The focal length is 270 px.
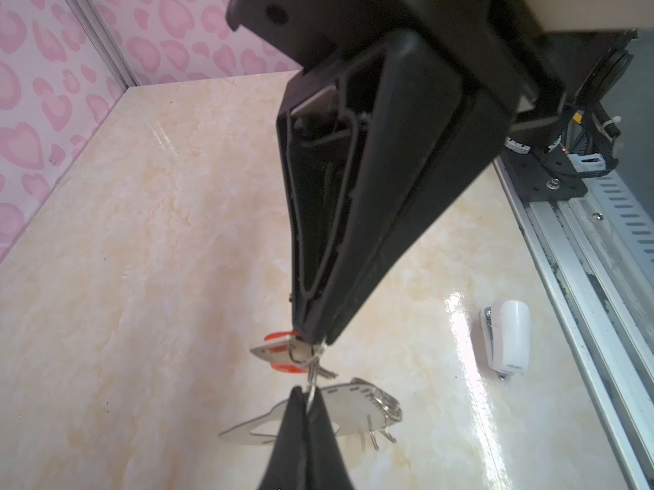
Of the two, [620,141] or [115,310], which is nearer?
[115,310]

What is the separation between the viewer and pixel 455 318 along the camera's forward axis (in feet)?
0.960

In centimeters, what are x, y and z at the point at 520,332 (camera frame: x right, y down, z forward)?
(16.3, 7.0, 24.8)

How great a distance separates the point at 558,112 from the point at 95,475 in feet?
1.286

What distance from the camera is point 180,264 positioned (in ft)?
1.121

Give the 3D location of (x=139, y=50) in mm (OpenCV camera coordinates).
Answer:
(-431, -420, 594)

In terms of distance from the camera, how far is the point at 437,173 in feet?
0.251

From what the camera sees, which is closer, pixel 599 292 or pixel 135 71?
pixel 599 292

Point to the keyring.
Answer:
(350, 403)

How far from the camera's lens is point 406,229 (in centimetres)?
8.1

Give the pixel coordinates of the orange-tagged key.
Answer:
(276, 350)

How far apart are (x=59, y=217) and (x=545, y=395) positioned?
65.1cm

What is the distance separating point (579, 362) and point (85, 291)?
1.781 feet

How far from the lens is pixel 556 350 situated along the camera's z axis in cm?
27.4

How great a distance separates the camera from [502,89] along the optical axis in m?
0.075

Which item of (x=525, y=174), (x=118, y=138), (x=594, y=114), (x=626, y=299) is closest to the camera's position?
(x=626, y=299)

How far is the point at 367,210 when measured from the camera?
73 mm

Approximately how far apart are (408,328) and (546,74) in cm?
23.7

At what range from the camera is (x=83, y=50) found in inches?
20.75
